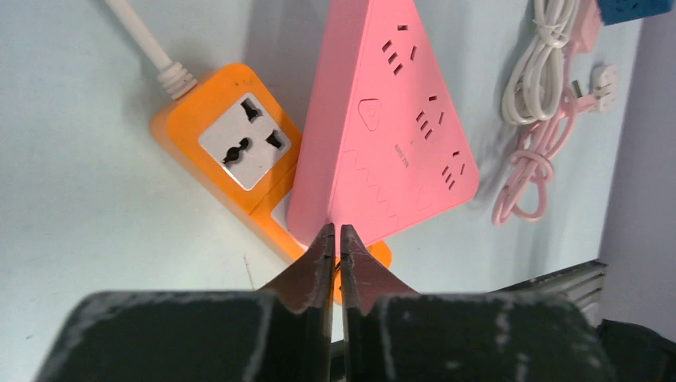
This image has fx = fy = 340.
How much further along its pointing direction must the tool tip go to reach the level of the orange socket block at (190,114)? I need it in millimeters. Roughly 33 millimetres ahead of the tips.
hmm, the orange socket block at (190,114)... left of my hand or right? I'd say left.
